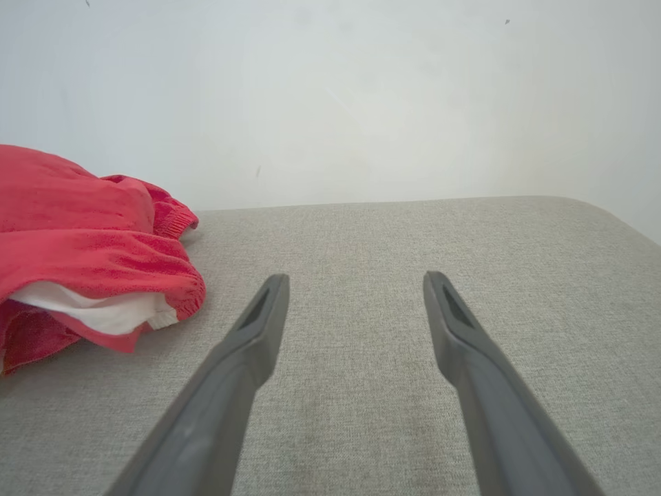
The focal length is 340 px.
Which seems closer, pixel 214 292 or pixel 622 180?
pixel 214 292

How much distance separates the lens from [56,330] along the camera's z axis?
213mm

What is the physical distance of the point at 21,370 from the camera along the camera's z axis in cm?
22.1

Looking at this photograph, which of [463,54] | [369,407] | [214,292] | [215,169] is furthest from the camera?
[215,169]

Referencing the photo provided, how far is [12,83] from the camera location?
57.0 centimetres

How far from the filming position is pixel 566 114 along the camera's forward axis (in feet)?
1.753

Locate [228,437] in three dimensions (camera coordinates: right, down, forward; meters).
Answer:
(-0.021, 0.039, 0.068)

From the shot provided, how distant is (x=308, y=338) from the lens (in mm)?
223

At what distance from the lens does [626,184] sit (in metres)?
0.576

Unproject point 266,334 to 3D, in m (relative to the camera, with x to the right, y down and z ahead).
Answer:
(-0.016, 0.023, 0.090)

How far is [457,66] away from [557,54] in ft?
0.512

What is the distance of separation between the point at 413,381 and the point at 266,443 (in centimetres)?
8.6

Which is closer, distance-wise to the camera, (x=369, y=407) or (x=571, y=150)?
(x=369, y=407)

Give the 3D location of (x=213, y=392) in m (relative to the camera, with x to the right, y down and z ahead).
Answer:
(-0.024, 0.030, 0.071)

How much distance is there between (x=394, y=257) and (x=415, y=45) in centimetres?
37.9

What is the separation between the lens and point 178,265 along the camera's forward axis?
0.764 feet

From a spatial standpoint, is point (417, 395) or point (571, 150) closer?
point (417, 395)

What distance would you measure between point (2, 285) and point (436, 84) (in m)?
0.555

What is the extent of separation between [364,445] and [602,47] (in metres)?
0.662

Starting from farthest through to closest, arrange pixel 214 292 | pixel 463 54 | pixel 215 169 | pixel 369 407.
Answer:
pixel 215 169
pixel 463 54
pixel 214 292
pixel 369 407

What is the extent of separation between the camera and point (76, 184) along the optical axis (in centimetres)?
23.1

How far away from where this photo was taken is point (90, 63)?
1.811 feet

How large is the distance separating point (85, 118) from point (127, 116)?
0.069 m
